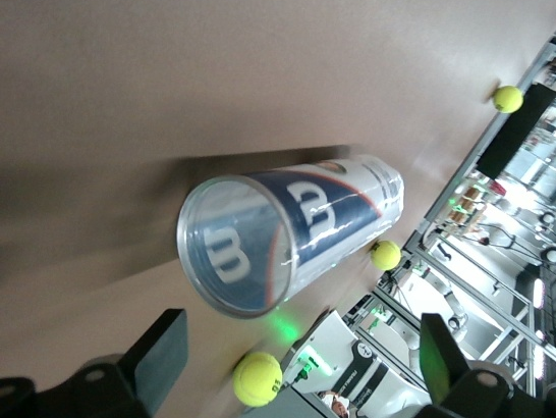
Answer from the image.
Question: For a two-finger grasp, how wide is the can?
Answer: The real width of the can is roughly 70 mm.

Question: the ball located at [257, 374] broader than 40 mm
Answer: Yes

Question: Judging from the image, how far is the can located at [259, 233] from the ball located at [257, 374]?
Answer: In the real scene, the can located at [259, 233] and the ball located at [257, 374] are separated by 374 mm, point to point.

